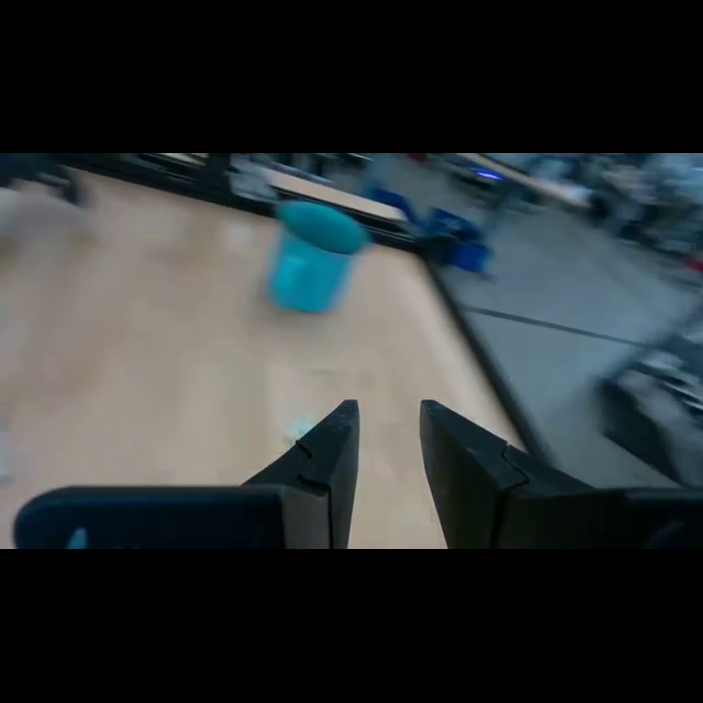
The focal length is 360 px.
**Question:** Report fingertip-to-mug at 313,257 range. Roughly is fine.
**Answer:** 297 millimetres

